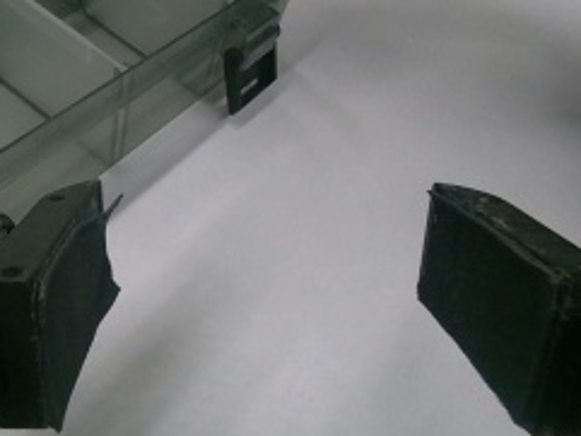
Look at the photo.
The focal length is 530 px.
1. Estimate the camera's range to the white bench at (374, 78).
The depth is 23.4 cm.
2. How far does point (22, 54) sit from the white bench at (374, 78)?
Around 14.5 cm.
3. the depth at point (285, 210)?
Its depth is about 17.8 cm.
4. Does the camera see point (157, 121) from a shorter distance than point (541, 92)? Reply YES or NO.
YES
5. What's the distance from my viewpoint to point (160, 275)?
Estimated at 15.0 cm.
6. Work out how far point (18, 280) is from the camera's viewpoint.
About 6.0 cm.
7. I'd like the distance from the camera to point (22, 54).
14.9 cm from the camera.
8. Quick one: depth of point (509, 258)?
Depth: 8.4 cm.
